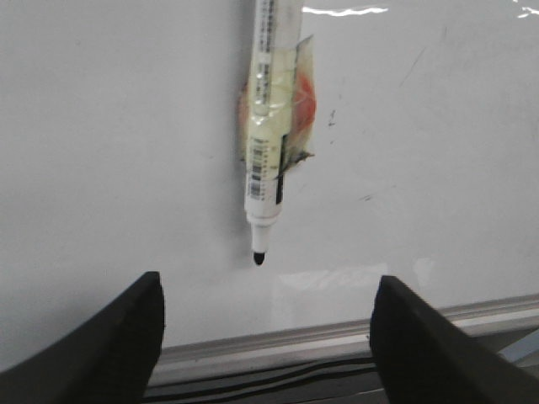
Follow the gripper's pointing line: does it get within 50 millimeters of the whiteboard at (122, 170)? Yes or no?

No.

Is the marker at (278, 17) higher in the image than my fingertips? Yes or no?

Yes.

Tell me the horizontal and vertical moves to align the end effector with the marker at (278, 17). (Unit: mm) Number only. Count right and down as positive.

+4, -75

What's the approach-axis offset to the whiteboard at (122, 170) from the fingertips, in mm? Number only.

62

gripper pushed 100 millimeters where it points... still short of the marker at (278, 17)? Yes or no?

No.

